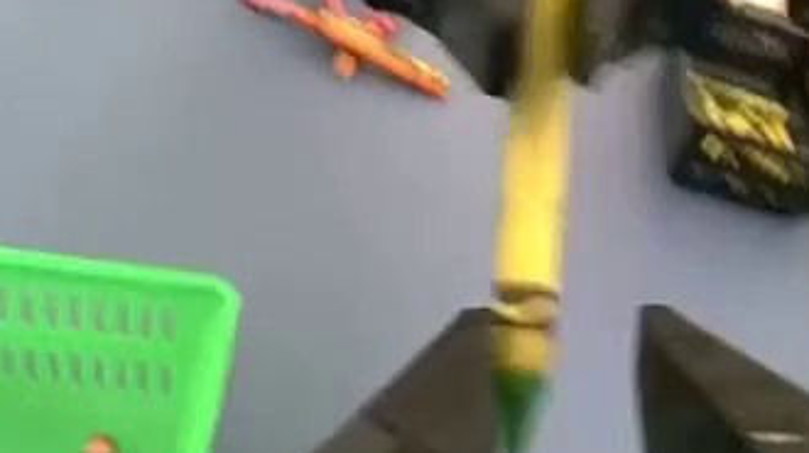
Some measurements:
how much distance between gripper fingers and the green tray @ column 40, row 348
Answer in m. 0.211m
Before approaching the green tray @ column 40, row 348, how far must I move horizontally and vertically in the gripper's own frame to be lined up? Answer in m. 0.153m to the left, then 0.072m down
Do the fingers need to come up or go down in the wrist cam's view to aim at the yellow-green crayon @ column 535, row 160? up
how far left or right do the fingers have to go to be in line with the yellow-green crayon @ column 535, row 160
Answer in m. 0.004m to the left
